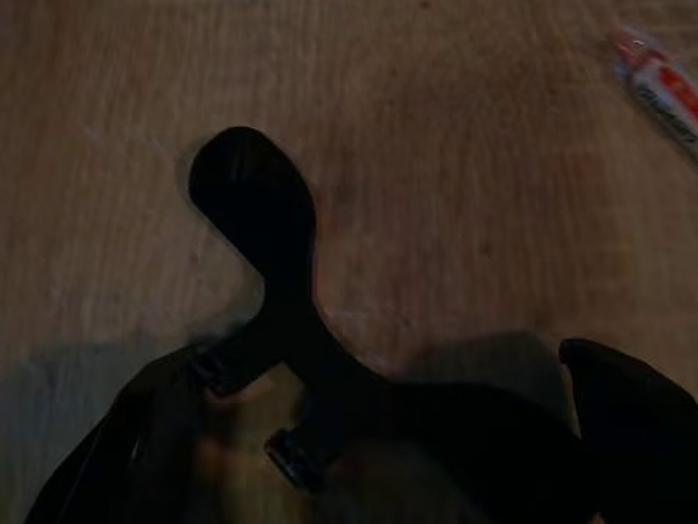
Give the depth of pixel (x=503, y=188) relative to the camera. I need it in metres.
0.133
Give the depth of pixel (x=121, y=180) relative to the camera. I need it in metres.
0.130
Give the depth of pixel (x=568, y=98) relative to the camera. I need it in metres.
0.147
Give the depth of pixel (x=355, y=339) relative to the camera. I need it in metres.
0.118
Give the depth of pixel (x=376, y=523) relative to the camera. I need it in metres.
0.121
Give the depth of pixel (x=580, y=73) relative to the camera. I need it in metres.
0.149
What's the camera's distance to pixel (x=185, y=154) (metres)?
0.134
